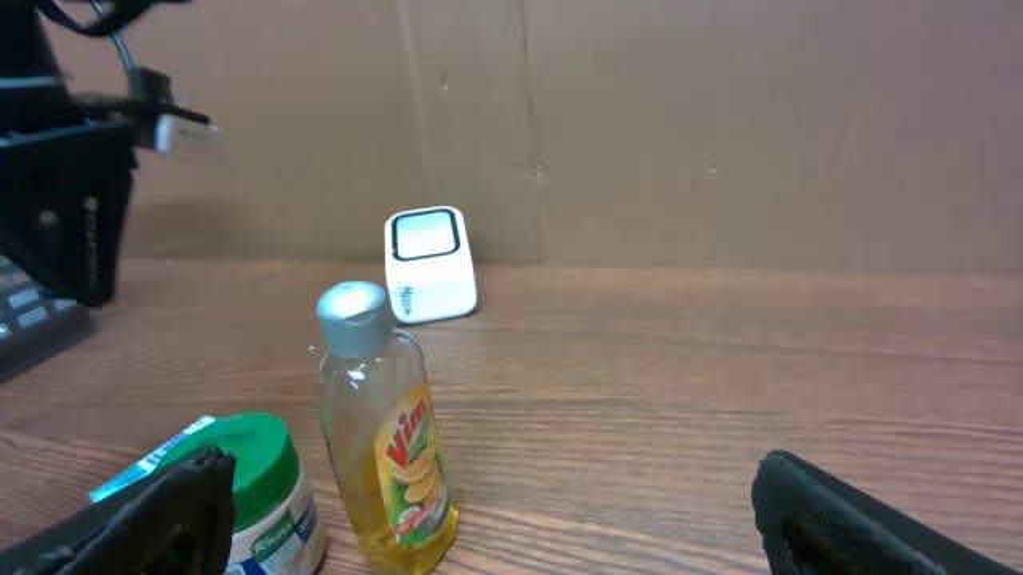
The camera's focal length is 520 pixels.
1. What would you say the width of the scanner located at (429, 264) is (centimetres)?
Approximately 9.0cm
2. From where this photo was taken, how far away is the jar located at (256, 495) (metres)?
Approximately 0.248m
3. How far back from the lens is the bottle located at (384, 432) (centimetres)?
Approximately 24.1cm
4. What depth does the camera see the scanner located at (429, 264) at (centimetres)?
Approximately 53.5cm
